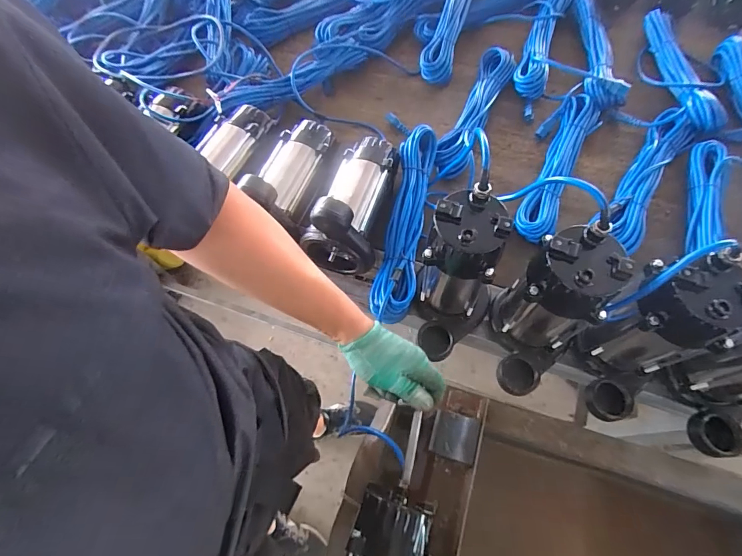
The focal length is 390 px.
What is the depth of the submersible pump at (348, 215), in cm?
63.9
